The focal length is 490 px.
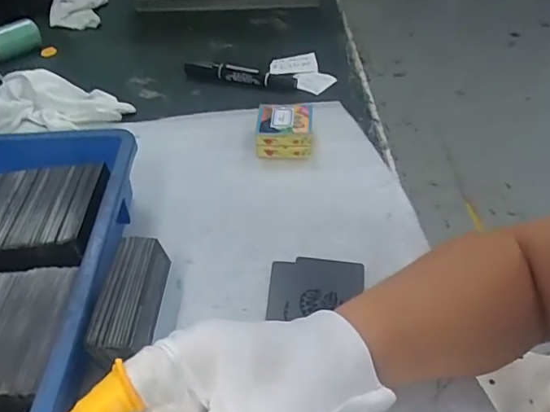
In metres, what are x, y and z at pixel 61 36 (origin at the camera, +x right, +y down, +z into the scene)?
(-0.310, -0.247, 0.702)

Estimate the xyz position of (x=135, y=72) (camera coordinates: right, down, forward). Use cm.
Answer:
(-17.6, -16.9, 61.0)

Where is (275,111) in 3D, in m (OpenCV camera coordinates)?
(0.000, -0.095, 0.490)

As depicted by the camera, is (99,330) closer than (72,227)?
Yes

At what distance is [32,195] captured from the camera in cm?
36.1

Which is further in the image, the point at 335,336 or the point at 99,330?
the point at 99,330

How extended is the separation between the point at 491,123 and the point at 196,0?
1.254 m

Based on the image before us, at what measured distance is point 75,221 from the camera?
33.9cm

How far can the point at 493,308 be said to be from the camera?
295 millimetres

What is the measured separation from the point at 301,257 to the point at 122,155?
165 mm

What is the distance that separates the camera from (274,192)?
44.2 cm

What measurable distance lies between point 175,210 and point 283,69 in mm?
266

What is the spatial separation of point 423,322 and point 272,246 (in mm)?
153

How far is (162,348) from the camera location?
202mm

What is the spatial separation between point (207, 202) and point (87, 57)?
331 mm

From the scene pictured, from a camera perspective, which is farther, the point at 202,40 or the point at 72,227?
the point at 202,40

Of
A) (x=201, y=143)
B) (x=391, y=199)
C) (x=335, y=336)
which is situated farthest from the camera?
(x=201, y=143)

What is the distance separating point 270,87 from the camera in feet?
1.871

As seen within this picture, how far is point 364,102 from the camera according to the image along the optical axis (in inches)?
21.66

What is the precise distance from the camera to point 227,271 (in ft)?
1.250

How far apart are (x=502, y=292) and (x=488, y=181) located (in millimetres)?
1342

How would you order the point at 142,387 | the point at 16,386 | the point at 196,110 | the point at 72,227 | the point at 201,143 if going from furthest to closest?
the point at 196,110 > the point at 201,143 > the point at 72,227 > the point at 16,386 > the point at 142,387

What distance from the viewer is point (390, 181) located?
1.483 ft
